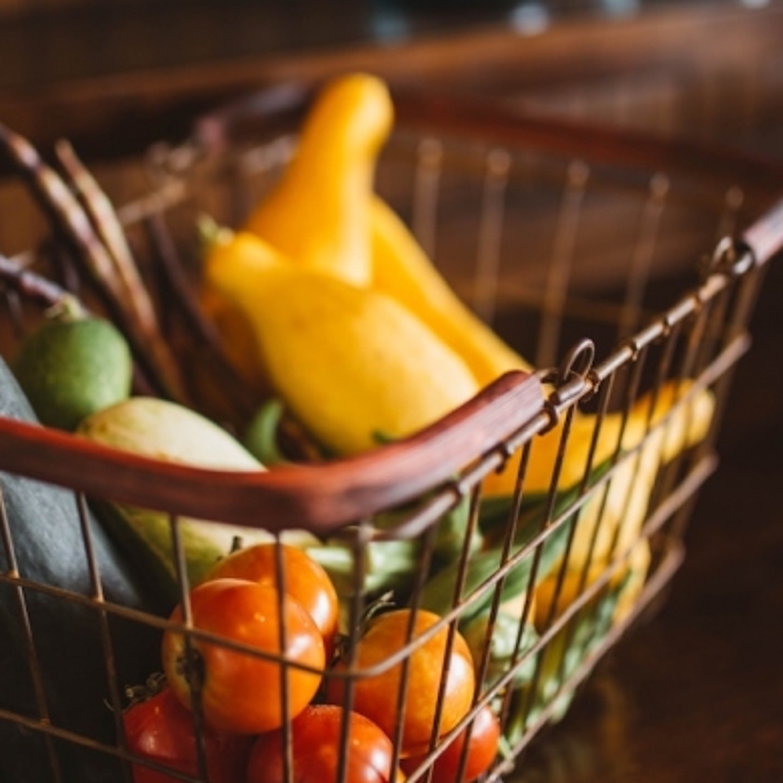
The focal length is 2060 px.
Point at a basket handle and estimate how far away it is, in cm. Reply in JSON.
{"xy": [565, 141], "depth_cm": 102.3}
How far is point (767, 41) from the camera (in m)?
1.334
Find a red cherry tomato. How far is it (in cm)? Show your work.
Pixel: (243, 669)
Edges: (177, 609), (308, 703)
Span in pixels = sqrt((308 - 177)^2 + (703 - 609)^2) = 161 px
Real span ≈ 5.3 cm
Distance = focal length * real span / span in pixels = 2060 * 5.3 / 161 = 67.8 cm
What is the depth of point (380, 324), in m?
0.909
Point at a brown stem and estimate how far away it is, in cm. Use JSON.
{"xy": [87, 249], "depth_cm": 92.0}
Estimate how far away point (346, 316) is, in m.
0.911
